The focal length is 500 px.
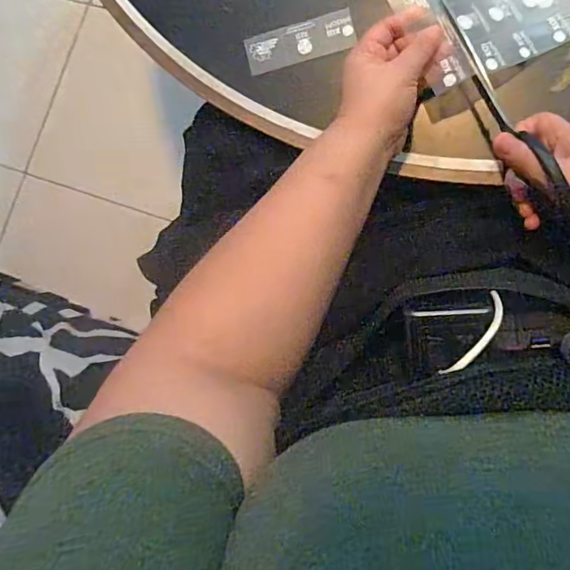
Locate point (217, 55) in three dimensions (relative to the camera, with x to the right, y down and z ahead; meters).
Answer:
(-0.062, -0.220, 0.460)

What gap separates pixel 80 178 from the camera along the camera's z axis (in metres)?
1.334

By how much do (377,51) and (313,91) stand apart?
0.079m

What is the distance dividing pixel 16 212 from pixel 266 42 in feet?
3.009

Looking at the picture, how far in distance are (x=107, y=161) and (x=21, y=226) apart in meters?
0.318

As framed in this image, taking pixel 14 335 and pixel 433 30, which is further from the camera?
pixel 14 335

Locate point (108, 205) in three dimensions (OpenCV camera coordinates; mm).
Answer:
(-368, -182, 1123)

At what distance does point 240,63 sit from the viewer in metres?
0.455

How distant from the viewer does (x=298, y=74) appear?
0.442 meters

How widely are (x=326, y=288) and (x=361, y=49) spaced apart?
196 millimetres

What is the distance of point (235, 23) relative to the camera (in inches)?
17.93

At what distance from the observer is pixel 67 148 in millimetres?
1292

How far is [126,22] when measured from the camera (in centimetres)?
48.5

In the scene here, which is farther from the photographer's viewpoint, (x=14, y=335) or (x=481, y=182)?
(x=14, y=335)

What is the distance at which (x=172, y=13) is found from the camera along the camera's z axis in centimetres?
47.0

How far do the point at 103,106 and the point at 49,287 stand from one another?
0.513 metres

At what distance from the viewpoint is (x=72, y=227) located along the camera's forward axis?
1143mm

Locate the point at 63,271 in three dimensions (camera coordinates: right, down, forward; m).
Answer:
(-0.464, -0.044, 1.162)

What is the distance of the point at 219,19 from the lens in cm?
45.9

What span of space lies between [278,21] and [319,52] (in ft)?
0.167
